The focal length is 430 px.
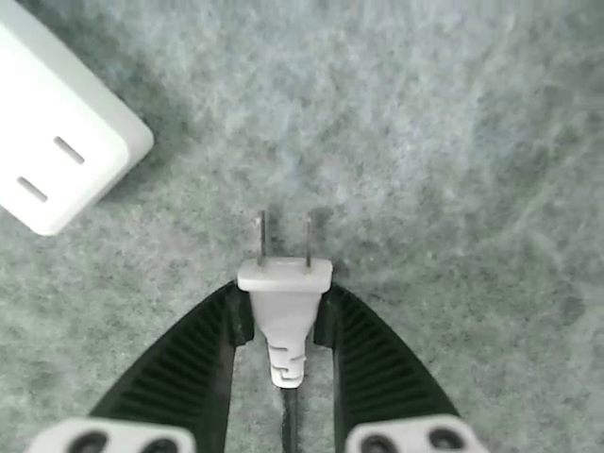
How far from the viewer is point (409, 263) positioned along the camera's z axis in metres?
0.13

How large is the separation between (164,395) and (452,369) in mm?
96

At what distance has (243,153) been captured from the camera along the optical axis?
0.11 m

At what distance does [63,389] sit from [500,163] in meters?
0.15

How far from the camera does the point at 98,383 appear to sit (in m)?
0.14

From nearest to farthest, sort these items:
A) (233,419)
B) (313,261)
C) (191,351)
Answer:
(191,351) < (313,261) < (233,419)

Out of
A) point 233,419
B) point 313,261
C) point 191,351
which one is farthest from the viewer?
point 233,419

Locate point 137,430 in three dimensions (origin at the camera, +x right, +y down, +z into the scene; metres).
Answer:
(-0.028, 0.036, 0.074)

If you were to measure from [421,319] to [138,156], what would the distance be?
0.10 meters

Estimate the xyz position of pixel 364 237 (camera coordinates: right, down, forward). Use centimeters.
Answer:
(1.9, 0.4, 12.2)

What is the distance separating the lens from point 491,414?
0.481 ft

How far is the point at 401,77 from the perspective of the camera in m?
0.11

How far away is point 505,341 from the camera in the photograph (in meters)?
0.14

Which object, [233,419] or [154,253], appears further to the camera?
[233,419]

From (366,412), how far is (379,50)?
0.08 m

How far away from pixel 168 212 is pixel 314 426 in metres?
0.09

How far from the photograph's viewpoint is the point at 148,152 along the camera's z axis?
4.38 inches

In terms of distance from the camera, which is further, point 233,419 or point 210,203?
point 233,419

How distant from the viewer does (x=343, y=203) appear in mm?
118

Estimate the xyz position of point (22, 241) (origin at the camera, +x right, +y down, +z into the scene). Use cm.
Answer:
(-7.6, 0.5, 11.8)

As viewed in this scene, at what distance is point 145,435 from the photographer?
0.240 feet
